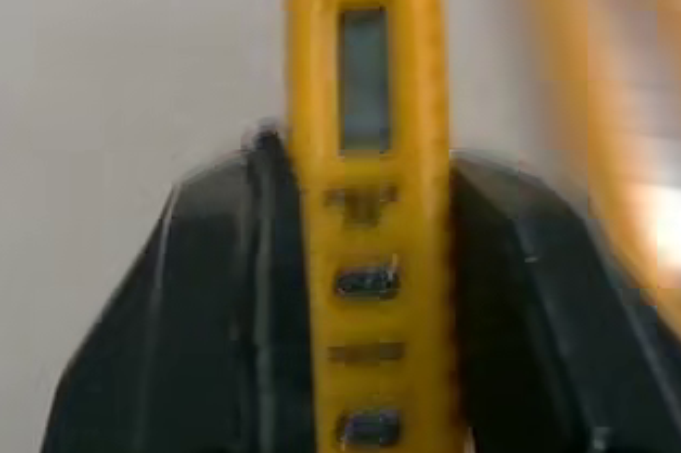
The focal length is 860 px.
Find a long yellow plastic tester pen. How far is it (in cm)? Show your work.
Pixel: (365, 53)
Edges: (292, 91), (446, 84)
Span in pixels = sqrt((446 - 292)^2 + (91 - 84)^2) = 154 px
Real span: about 1.6 cm
Depth = focal length * real span / span in pixels = 860 * 1.6 / 154 = 8.9 cm
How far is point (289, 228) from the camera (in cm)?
7.3
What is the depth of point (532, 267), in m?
0.07
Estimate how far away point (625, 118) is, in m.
0.15
